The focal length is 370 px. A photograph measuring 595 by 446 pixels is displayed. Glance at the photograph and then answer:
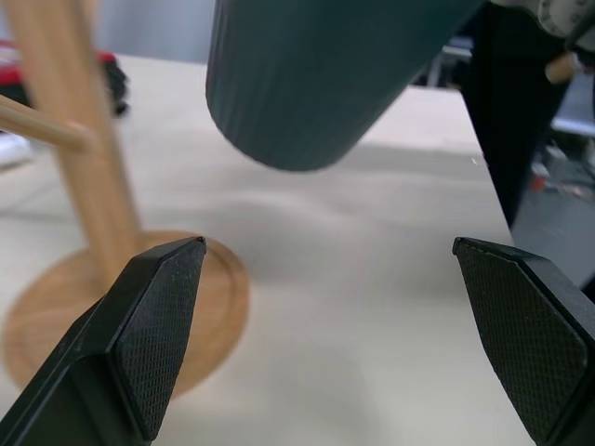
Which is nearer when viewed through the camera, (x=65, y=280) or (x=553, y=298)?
(x=553, y=298)

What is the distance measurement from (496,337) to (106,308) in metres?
0.081

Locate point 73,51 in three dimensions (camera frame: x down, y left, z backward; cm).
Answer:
(-6.5, 8.4, -13.5)

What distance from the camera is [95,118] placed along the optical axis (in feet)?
0.498

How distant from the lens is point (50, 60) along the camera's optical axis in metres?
0.131

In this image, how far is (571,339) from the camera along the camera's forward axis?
2.37 inches

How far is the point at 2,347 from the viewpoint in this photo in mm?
191

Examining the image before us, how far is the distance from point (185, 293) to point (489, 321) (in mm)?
72

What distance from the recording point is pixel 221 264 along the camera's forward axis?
0.236 m

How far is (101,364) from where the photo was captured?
0.056m

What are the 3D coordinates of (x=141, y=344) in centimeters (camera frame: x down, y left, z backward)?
(2.1, 2.7, -6.4)

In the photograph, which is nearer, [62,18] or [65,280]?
[62,18]

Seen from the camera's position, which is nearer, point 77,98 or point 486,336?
point 486,336

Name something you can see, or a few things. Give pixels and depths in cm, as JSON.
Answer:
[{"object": "wooden mug tree", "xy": [87, 214], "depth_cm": 16.6}]

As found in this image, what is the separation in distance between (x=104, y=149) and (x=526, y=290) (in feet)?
0.540

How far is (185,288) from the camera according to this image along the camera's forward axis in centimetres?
8.6

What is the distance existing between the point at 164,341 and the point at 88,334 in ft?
0.053

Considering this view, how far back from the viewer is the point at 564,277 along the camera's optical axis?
0.071 meters
